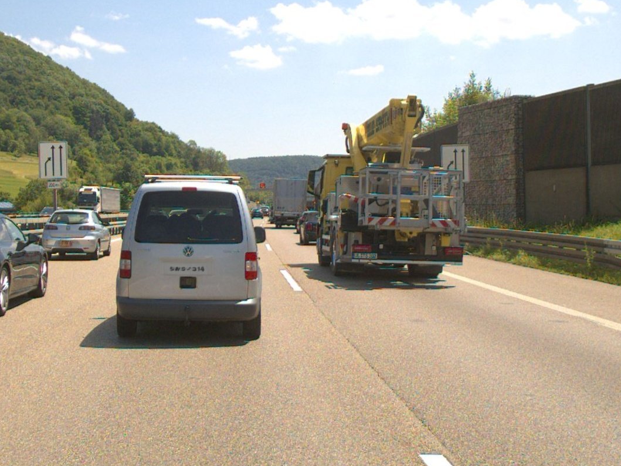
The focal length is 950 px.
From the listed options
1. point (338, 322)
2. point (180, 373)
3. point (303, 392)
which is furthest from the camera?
point (338, 322)

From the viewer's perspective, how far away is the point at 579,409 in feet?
25.0

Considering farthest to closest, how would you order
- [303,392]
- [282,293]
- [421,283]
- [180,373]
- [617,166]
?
[617,166] > [421,283] > [282,293] > [180,373] > [303,392]

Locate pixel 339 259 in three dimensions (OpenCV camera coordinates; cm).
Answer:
(65, 56, 2151)

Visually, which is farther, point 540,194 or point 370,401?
point 540,194

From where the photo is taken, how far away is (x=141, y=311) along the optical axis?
409 inches

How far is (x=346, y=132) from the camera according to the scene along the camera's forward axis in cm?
2619

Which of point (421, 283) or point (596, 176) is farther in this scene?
point (596, 176)

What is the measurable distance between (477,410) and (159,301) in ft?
14.0

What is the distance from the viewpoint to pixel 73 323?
12492 mm

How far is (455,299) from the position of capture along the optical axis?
16755 millimetres

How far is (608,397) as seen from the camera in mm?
8092

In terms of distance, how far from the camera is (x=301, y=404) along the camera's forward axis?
753 cm

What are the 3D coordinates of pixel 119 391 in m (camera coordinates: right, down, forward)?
(-1.63, 1.29, 8.04)

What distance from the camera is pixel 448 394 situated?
8159mm

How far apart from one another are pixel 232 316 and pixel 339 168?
15661 mm

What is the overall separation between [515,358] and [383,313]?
4.26m

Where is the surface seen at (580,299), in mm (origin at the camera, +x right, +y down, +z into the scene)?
(4734, 1098, 17110)

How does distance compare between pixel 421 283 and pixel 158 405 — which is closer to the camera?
pixel 158 405

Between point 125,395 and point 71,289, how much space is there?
10396 mm

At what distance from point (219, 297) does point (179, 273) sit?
1.67ft

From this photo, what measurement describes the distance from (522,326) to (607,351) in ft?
7.44

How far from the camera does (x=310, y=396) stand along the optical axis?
7.92 m
